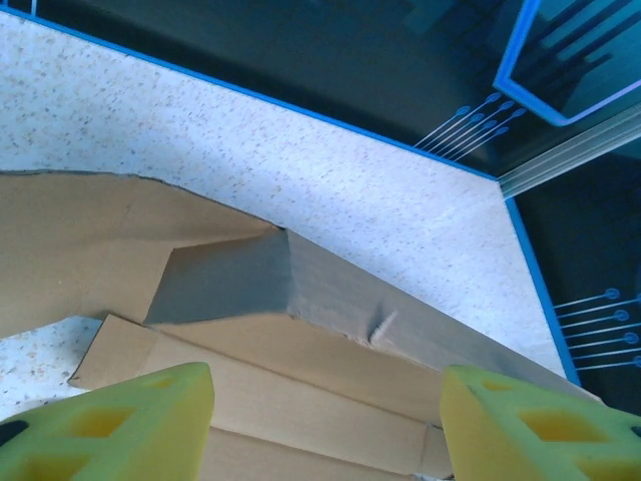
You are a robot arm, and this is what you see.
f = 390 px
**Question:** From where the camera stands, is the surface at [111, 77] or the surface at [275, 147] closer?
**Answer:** surface at [111, 77]

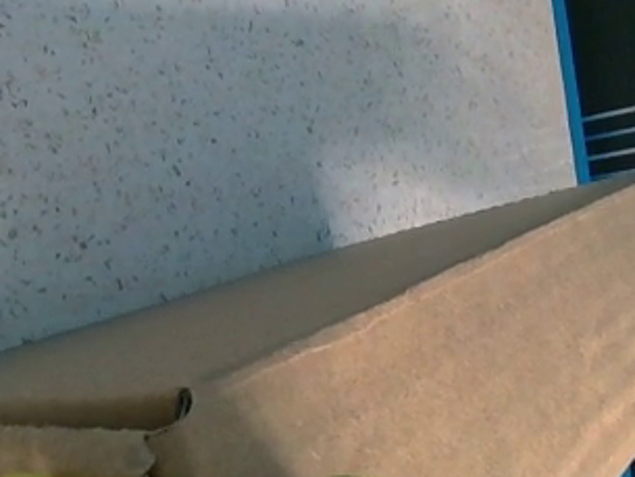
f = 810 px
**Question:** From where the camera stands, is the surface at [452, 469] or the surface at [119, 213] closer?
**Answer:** surface at [452, 469]

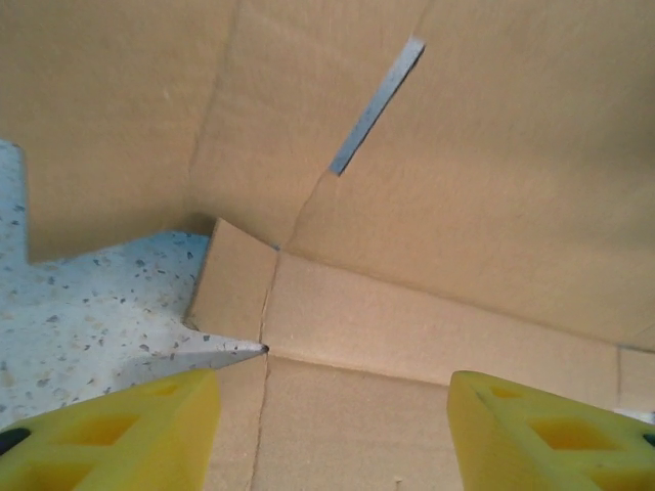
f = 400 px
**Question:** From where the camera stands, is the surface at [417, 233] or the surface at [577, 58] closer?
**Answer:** surface at [577, 58]

